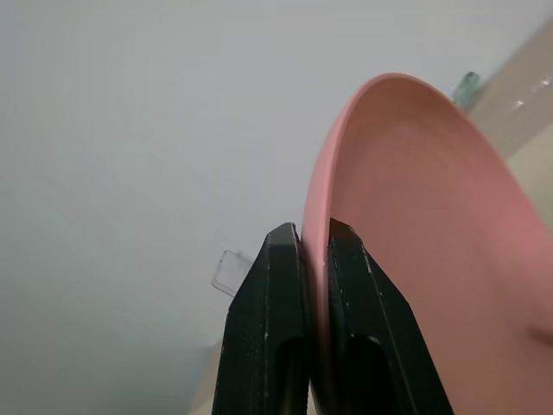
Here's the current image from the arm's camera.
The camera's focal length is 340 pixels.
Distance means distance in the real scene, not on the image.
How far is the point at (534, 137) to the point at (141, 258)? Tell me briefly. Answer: Approximately 773 millimeters.
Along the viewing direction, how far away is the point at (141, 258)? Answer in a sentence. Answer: The camera is 811 millimeters from the point at (141, 258).
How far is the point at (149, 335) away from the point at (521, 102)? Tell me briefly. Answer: Roughly 971 millimeters.
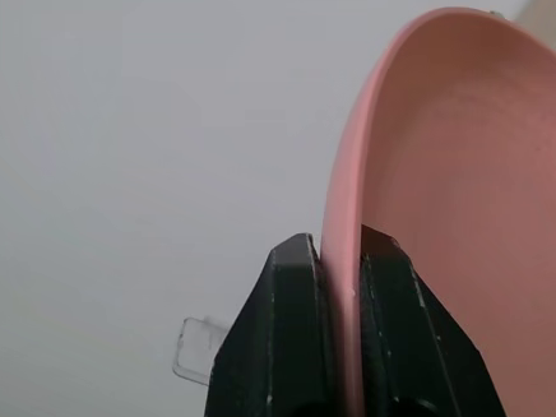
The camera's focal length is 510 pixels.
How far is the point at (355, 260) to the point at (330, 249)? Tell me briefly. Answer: Approximately 6 millimeters.
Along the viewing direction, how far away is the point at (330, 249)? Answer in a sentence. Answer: The camera is 79 millimeters from the point at (330, 249).
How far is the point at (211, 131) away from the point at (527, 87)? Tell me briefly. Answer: Roughly 504 millimeters.
